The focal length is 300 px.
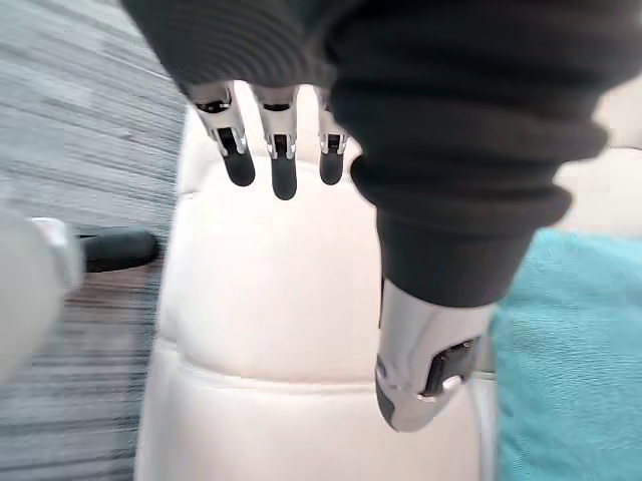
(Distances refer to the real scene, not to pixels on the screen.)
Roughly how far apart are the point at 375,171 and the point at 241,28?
4.1cm

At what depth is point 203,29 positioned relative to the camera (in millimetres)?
65

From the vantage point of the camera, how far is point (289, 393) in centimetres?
21.1

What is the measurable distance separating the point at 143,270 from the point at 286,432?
0.438 metres

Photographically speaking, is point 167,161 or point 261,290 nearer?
point 261,290

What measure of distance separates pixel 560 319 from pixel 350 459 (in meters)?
0.212

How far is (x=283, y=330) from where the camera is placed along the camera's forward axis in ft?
0.712

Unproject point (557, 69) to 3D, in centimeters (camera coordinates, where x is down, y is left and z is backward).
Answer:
(-2.9, -3.7, -4.8)

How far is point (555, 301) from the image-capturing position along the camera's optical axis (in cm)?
27.1

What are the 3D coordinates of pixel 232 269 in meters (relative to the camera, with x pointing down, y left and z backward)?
(0.015, 0.070, -0.220)

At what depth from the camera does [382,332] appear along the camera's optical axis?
0.098m

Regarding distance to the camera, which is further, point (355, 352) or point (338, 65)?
point (355, 352)

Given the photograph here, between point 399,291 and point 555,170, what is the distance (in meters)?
0.043

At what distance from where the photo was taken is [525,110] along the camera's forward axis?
0.052 meters

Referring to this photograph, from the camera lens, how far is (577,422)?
24.6 centimetres

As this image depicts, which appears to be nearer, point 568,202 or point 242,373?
point 568,202

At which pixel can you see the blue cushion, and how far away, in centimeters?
[568, 362], 25.5 centimeters

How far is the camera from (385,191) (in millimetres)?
70
